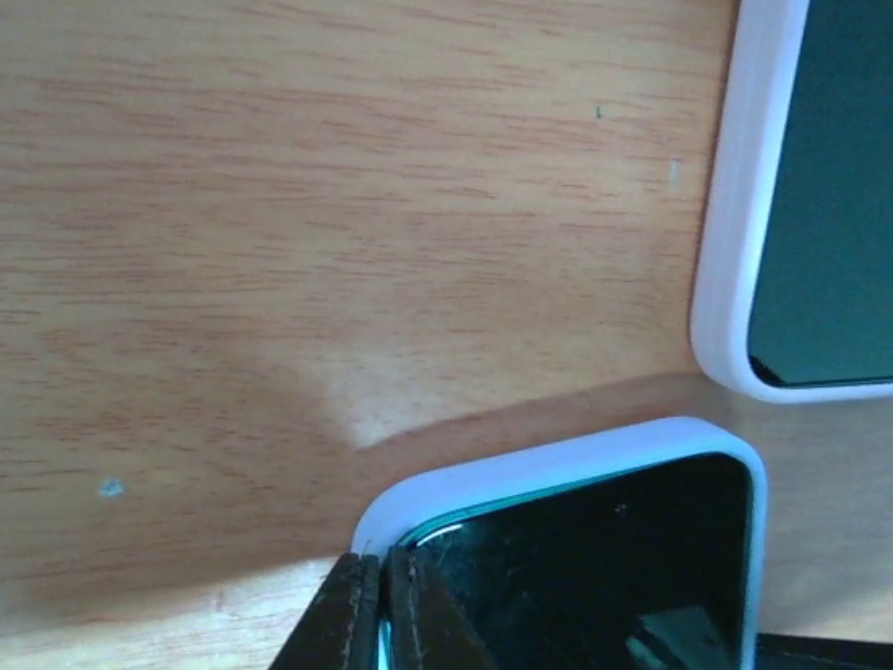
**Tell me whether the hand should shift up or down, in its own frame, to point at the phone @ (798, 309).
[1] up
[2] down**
[1] up

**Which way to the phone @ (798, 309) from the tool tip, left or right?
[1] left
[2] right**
[2] right

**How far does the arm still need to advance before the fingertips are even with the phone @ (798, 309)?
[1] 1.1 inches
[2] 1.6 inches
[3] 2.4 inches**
[1] 1.1 inches

